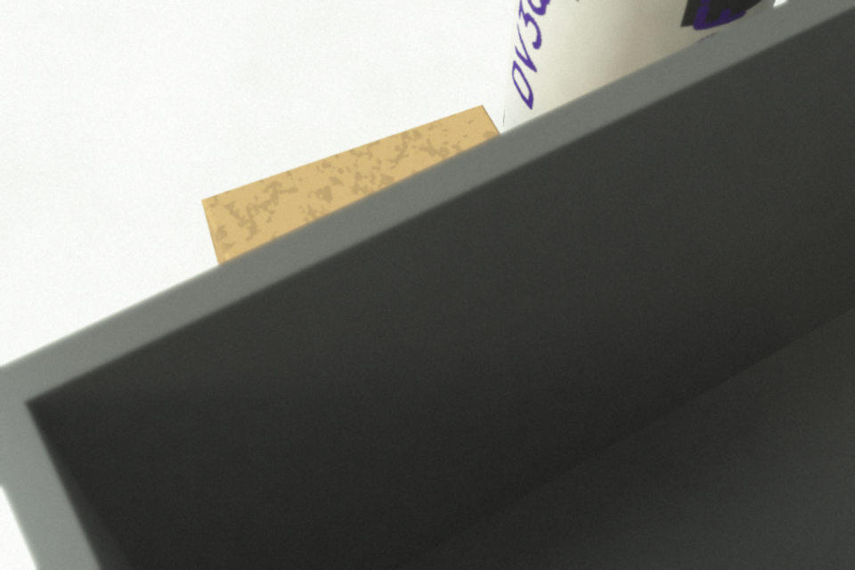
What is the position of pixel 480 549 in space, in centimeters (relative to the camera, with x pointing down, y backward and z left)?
(5.2, -22.6, -1.0)

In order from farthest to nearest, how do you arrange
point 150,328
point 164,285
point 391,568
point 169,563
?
1. point 164,285
2. point 391,568
3. point 169,563
4. point 150,328

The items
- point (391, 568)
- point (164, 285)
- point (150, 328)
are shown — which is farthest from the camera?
point (164, 285)

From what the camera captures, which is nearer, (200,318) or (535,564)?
(200,318)

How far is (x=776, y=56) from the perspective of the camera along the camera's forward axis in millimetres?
141

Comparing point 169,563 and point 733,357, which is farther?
point 733,357

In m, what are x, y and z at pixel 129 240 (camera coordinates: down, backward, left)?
(-0.010, -0.267, 0.069)

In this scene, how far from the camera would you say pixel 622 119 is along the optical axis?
0.133 meters

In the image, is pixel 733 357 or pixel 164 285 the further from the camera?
pixel 164 285

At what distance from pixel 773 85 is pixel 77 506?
9.8 centimetres

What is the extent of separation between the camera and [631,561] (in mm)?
225

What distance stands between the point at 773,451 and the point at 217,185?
0.141 metres

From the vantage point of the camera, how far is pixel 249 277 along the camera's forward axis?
120 millimetres

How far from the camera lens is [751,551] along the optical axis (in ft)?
0.742

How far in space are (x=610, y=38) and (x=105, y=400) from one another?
0.135 meters

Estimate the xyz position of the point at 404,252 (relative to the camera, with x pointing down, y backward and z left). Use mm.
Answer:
(-4, -130, 3)

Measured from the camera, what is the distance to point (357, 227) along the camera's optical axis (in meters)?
0.124

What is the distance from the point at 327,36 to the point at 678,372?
0.448 ft

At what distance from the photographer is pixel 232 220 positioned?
9.37 inches

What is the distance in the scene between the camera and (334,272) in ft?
0.410

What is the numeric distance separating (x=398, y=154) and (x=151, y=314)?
13.6 cm

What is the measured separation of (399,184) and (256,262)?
1.8 centimetres

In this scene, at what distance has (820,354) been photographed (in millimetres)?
250
